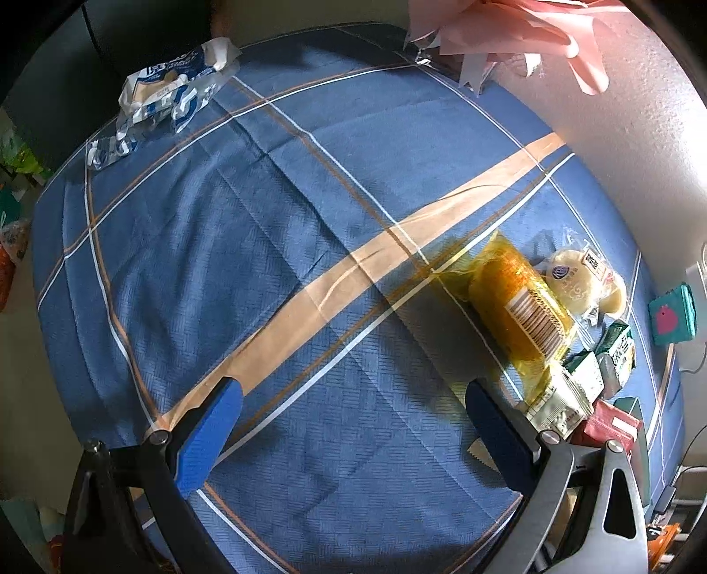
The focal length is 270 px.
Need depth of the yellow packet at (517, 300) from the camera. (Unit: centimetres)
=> Around 13.6 centimetres
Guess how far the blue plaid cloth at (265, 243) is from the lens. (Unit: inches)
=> Around 6.8 inches
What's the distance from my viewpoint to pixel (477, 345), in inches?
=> Around 6.8 inches
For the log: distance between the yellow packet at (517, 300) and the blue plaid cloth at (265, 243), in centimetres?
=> Around 16.2 centimetres
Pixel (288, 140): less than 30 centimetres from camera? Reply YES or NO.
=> YES
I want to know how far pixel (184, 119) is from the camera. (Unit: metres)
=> Around 0.183 metres
